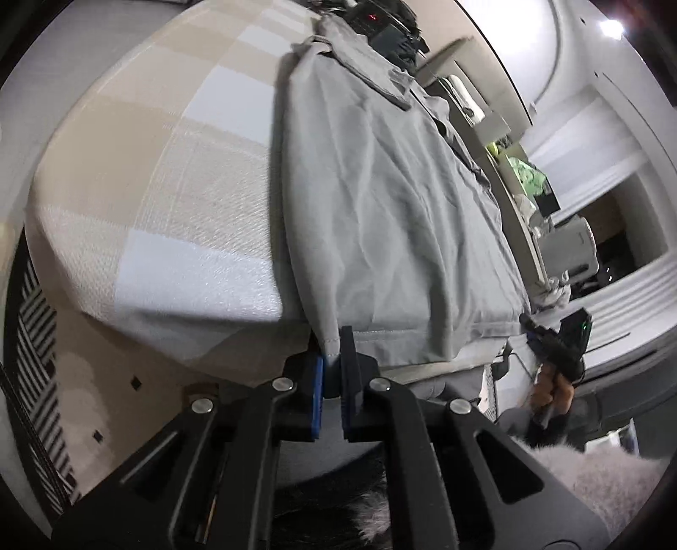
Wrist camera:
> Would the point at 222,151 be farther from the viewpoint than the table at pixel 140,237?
Yes.
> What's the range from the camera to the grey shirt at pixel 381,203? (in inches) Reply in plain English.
7.6 in or so.
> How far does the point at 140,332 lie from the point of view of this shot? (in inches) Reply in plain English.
Estimated at 3.3 in.
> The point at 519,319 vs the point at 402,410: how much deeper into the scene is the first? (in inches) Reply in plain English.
by 12.1 in
